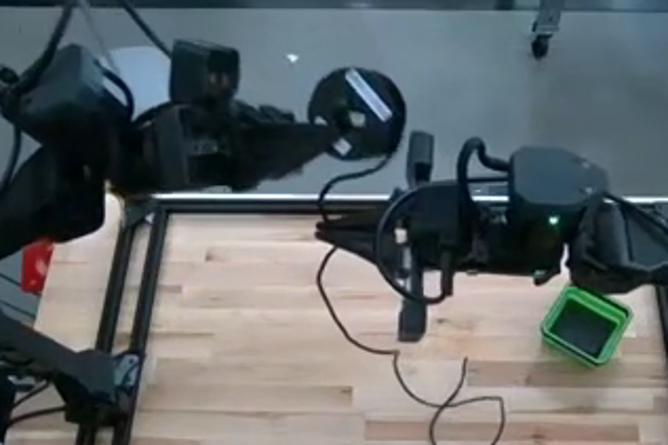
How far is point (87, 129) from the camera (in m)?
0.482
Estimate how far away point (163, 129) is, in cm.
43.8
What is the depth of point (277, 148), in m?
0.503
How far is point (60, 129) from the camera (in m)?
0.473
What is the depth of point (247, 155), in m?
0.498
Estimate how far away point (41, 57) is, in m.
0.478
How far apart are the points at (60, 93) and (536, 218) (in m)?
0.350
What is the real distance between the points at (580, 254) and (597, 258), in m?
0.033
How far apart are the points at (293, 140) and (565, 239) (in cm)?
23.0
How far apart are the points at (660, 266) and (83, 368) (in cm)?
72.7
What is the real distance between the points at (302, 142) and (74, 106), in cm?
15.8
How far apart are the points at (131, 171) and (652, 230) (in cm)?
44.2
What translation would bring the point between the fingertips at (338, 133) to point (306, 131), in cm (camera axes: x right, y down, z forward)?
-2.3, -0.1, -0.4
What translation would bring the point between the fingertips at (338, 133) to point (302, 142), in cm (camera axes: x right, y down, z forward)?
-2.6, 0.7, -0.2
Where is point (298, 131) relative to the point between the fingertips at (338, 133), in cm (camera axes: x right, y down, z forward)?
-2.9, -0.1, -0.4
